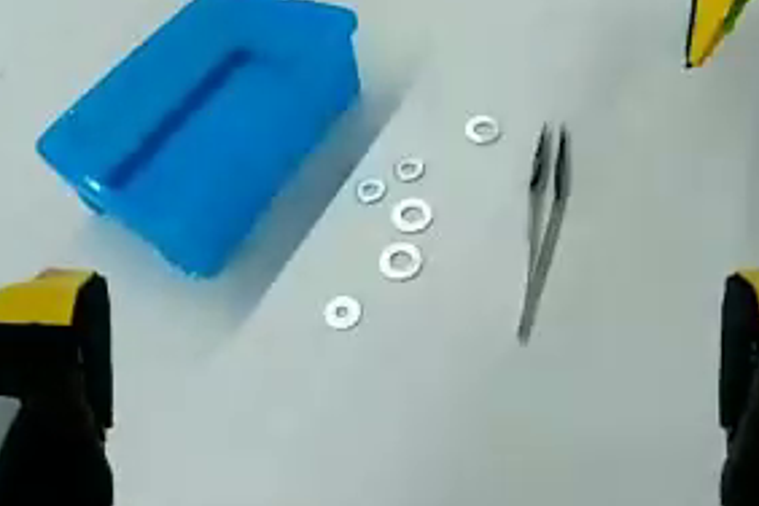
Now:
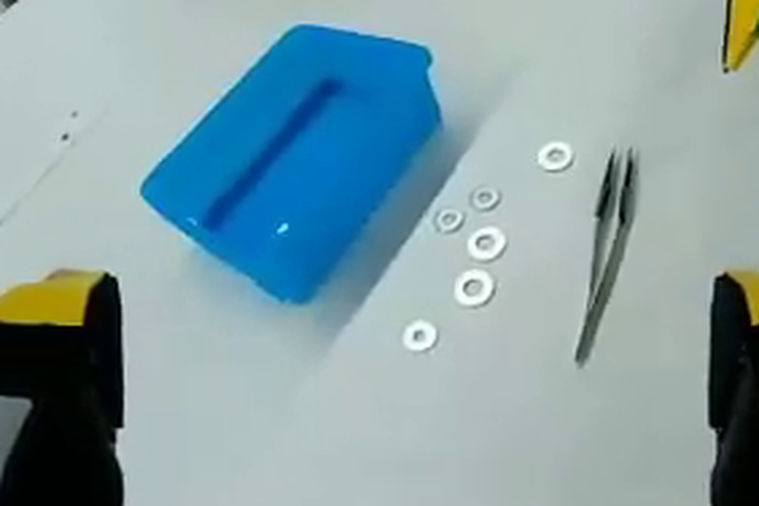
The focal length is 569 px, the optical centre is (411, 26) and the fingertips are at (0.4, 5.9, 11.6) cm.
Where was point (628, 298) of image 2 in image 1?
[566, 275]
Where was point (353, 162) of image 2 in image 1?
[265, 125]
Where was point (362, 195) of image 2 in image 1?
[275, 162]
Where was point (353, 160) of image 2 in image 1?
[265, 122]
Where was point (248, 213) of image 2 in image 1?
[154, 177]
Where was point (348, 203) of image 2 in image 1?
[261, 170]
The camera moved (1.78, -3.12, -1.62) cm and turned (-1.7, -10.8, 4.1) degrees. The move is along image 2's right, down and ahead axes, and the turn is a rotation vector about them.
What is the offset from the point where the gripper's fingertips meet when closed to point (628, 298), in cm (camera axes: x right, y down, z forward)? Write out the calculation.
Same point in image 1: (566, 275)
Lens distortion: too large to triangulate
Estimated depth: about 23.0 cm
Right of the camera: about 10.1 cm
Down from the camera: about 12.7 cm
From the fingertips = (right, down, depth) - fingertips = (10.1, 12.7, 23.0) - (0.4, 5.9, 11.6) = (9.7, 6.8, 11.4) cm
Between the fingers? no
